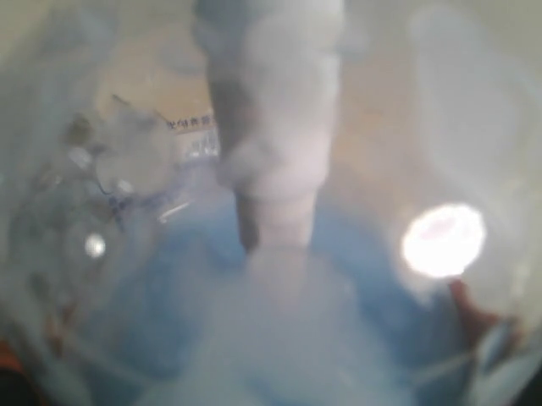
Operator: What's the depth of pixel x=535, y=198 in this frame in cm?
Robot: 35.7 cm
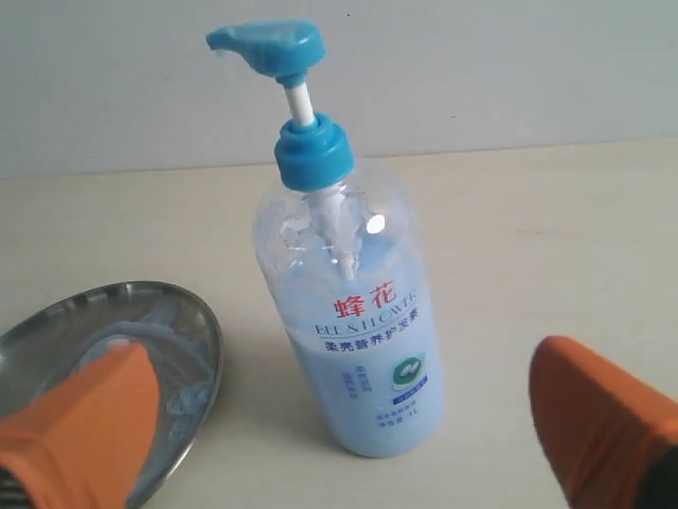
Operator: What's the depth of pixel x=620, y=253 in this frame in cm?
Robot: 42.1 cm
